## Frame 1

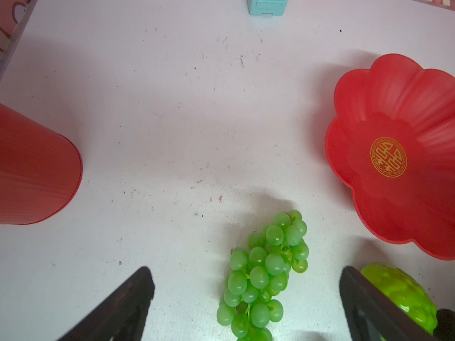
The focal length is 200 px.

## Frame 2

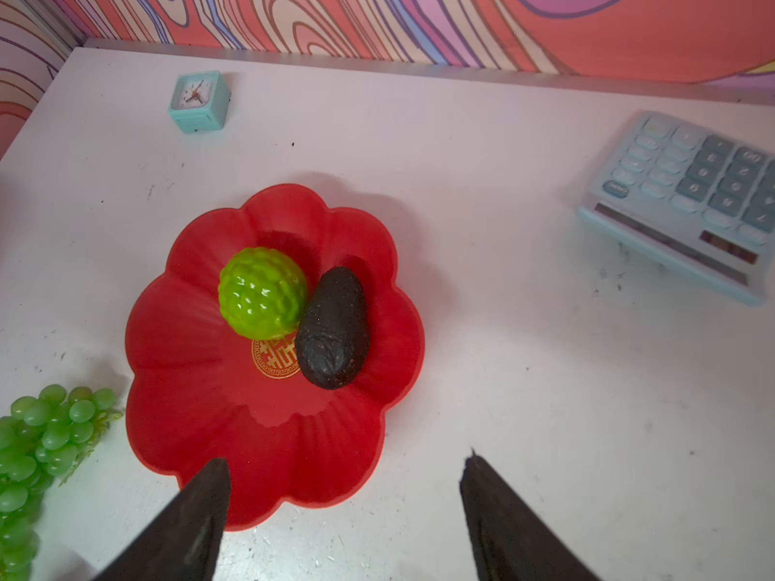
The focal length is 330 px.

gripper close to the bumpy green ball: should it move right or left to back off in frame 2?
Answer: right
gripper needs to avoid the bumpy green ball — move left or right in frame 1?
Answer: left
